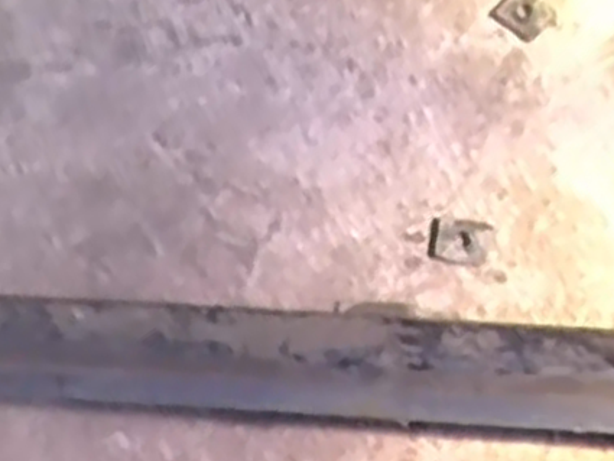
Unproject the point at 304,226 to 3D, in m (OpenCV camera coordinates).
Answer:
(-0.002, -0.003, 0.747)

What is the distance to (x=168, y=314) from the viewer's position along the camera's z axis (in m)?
0.629

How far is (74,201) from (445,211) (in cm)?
25.3

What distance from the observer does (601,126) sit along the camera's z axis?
0.766 m

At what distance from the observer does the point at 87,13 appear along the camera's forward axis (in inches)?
32.50

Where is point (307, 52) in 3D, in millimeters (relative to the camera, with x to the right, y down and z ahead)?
(0, -125, 798)

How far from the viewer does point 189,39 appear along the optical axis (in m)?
0.812

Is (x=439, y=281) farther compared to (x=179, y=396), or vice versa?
(x=439, y=281)

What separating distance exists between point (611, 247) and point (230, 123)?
0.272 m

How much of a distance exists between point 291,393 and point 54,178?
0.260 metres

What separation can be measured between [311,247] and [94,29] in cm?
23.5

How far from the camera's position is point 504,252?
728mm

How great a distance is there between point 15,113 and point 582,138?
394 mm

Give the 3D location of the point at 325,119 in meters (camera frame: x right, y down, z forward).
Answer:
(0.013, -0.076, 0.775)

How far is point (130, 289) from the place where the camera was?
73.7 centimetres

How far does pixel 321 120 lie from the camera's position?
775 millimetres

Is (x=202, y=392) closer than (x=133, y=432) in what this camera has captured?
Yes

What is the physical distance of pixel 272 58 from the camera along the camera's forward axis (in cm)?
79.8

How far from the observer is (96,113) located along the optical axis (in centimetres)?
79.4

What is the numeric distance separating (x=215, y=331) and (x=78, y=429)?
0.142 m

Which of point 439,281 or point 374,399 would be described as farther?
point 439,281
